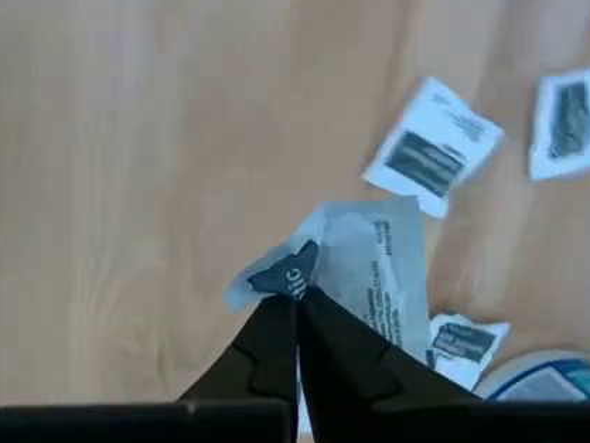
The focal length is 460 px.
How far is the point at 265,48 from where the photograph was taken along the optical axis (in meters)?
0.200

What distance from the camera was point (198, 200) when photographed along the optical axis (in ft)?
0.707

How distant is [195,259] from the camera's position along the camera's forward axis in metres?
0.225

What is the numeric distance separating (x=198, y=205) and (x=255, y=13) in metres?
0.089

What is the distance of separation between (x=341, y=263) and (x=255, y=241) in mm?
124

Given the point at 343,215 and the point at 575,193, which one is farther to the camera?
the point at 575,193

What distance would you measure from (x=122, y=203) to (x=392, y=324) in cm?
14.7

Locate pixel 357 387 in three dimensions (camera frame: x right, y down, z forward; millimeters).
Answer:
(8, 23, 63)

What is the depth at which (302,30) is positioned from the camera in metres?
0.201

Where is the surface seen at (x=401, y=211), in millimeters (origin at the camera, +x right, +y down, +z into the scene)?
(25, -2, 114)

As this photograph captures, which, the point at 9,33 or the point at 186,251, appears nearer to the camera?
the point at 9,33

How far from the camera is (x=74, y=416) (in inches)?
1.33

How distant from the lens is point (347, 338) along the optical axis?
7.9 cm

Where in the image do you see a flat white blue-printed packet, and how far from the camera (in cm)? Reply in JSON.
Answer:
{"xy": [367, 278], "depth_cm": 10.9}

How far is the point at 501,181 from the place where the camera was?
0.244m

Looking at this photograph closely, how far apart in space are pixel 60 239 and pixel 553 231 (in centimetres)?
25.6

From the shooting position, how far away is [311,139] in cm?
21.7

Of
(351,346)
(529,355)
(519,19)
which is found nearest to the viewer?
(351,346)
